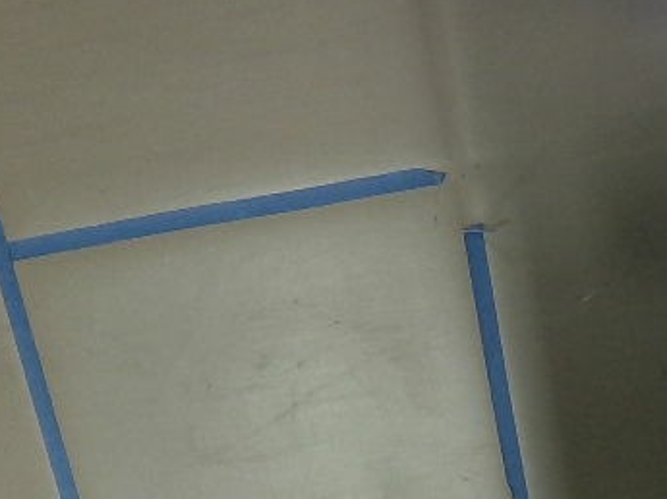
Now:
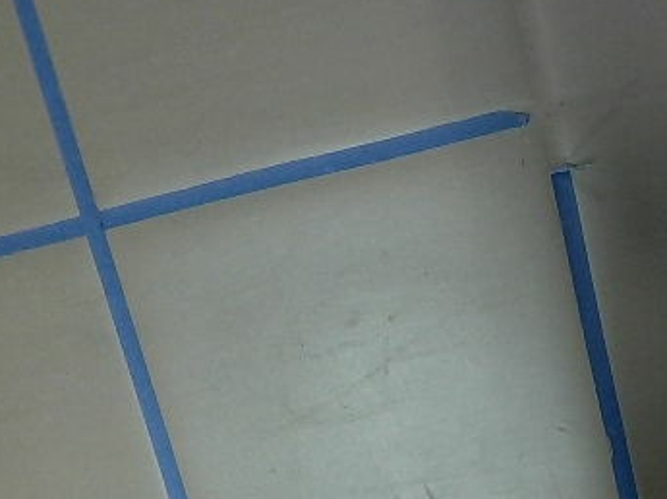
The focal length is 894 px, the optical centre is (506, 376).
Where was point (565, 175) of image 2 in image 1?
[477, 235]
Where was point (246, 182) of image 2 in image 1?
[159, 222]
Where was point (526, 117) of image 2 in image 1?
[441, 176]
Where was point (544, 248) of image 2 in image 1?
[454, 304]
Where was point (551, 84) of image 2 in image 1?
[468, 145]
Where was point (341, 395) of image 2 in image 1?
[247, 437]
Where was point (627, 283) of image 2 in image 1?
[534, 342]
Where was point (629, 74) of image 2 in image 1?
[543, 141]
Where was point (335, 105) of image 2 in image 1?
[252, 152]
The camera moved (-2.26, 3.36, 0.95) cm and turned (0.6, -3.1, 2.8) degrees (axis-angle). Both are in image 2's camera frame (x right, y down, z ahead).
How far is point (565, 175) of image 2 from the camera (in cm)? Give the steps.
Match in image 1: (477, 235)
Lens distortion: small
With the camera's turn undone = (477, 235) rotated by (-0.6, 3.1, -2.8) degrees = (519, 245)
Disparity in y = 245 − 175 = 70 px
Pixels from centre = 245 − 376 = -131 px
Depth = (focal length × move down − pixels from centre × move ahead) / disparity = (894 × 3.36 − (-131) × 0.95) / 70 = (3003.84 − (-124.45)) / 70 = 3128.29 / 70 = 44.7 cm
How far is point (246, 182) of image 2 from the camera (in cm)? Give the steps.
Match in image 1: (159, 222)
Lens distortion: small
With the camera's turn undone = (159, 222) rotated by (-0.6, 3.1, -2.8) degrees = (207, 250)
Disparity in y = 250 − 182 = 68 px
Pixels from centre = 250 − 376 = -126 px
Depth = (focal length × move down − pixels from centre × move ahead) / disparity = (894 × 3.36 − (-126) × 0.95) / 68 = (3003.84 − (-119.7)) / 68 = 3123.54 / 68 = 45.9 cm
